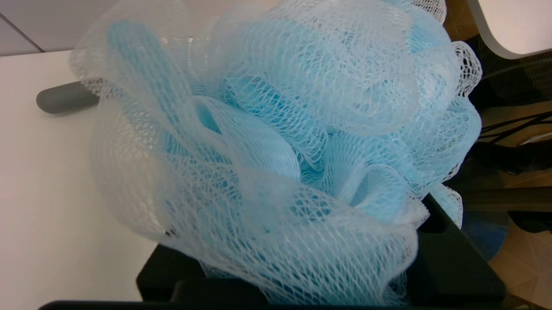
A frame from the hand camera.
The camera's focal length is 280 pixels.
Figure out whether pixel [39, 72] or pixel [522, 252] is nearer the camera.
Answer: pixel [39, 72]
distance from camera to pixel [56, 253]? (Unit: centimetres) Say it as you would aloud.
Answer: twenty-six centimetres
Looking at this photo, what's the depth of pixel [497, 224]? (Unit: centimetres) Say it as you would aloud.
Answer: one hundred fifteen centimetres
